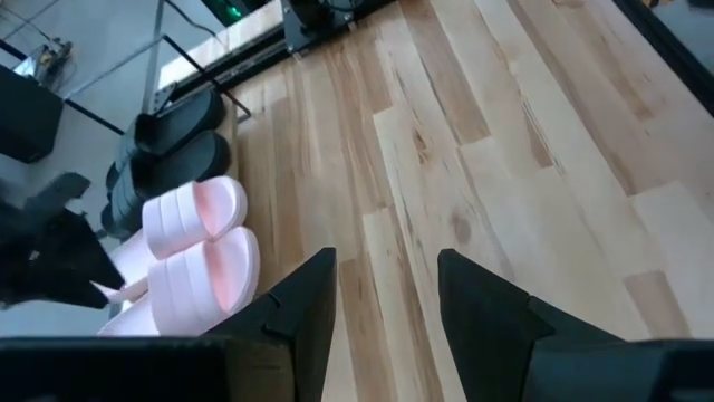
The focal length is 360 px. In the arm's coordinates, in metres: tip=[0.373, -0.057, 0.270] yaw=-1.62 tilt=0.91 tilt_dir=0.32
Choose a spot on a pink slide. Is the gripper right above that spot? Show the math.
Pink slide: at (190, 216)
Where the gripper would land: (499, 351)
Gap right in the image ≈ -0.323 m
Gap up in the image ≈ 0.159 m
Image right, in the arm's axes = (cos(yaw), sin(yaw)) = (cos(-1.62), sin(-1.62)) = (-0.049, -0.999)
Image up, in the arm's axes = (-sin(yaw), cos(yaw)) = (0.999, -0.049)
Move = gap right × image right + gap up × image up = -0.323 × (-0.049, -0.999) + 0.159 × (0.999, -0.049) = (0.175, 0.315) m
Target = tip + move = (0.373, -0.057) + (0.175, 0.315) = (0.548, 0.258) m
Length of the move = √(0.175² + 0.315²) = 0.360 m
Lined up (within 0.02 m)? 0.360 ≥ 0.02, so no
